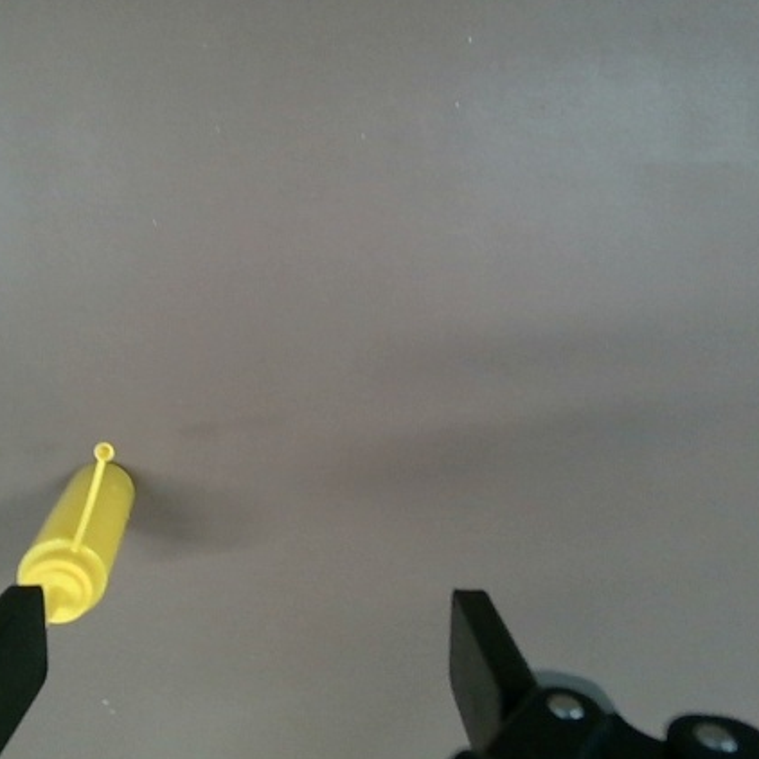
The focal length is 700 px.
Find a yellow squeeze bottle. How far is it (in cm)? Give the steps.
Position in the image: (71, 556)
Edges: (50, 516), (115, 555)
Size in the image = √((115 − 50)² + (555 − 516)²) = 76 px
True size ≈ 4.4 cm
Depth = focal length × true size / size in the image = 700 × 4.4 / 76 = 40.5 cm
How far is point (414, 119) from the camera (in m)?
0.49
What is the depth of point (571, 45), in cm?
49.8
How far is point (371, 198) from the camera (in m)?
0.50
